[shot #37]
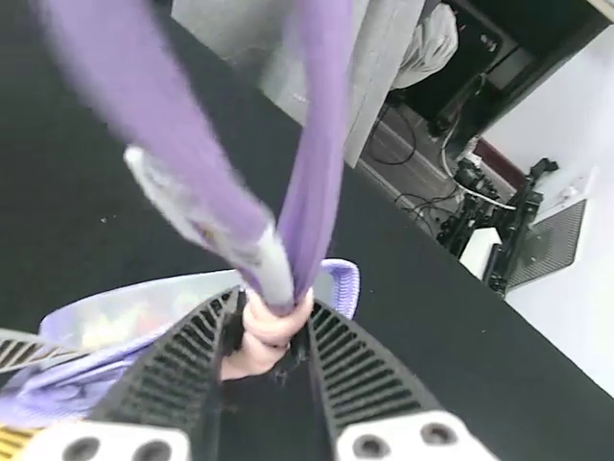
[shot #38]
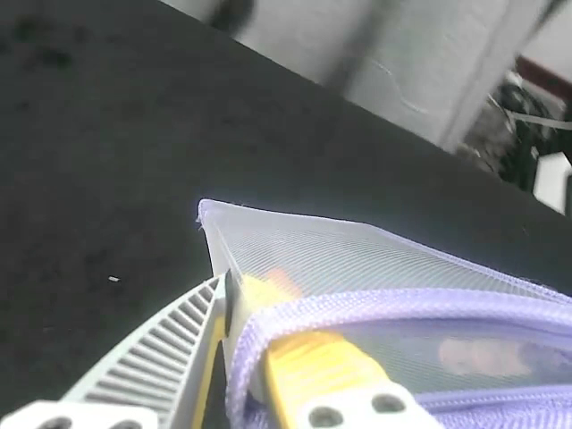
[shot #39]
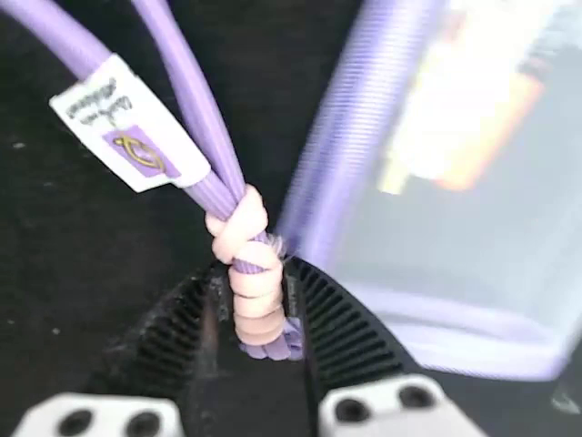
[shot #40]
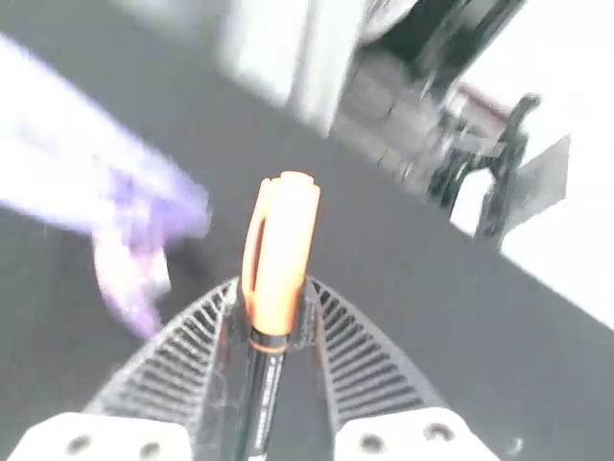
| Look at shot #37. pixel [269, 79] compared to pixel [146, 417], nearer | pixel [146, 417] |
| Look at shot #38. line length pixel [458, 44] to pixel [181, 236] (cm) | 34.5 |
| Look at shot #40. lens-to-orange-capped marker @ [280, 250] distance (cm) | 12.6 |
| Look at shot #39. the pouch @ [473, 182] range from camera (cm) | 15.5 |
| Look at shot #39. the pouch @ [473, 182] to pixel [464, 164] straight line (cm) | 0.9 |
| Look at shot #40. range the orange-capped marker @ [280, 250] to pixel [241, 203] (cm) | 23.7 |
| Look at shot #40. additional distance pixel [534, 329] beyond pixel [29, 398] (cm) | 11.1 |
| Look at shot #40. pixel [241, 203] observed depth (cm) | 35.8 |
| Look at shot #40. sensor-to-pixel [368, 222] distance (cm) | 38.1 |
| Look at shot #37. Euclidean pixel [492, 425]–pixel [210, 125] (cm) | 37.5 |
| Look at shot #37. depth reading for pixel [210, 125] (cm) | 41.9 |
